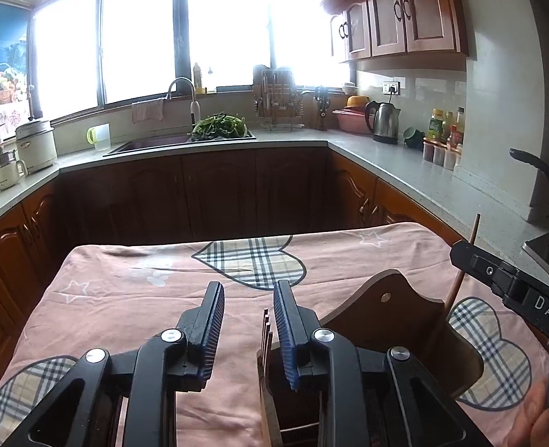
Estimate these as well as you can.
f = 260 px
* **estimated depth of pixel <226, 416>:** 0.195m
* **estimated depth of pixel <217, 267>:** 0.413m
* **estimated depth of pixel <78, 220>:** 1.105m
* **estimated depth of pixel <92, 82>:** 1.367m
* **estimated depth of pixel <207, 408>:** 0.202m
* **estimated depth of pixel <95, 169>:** 1.020m
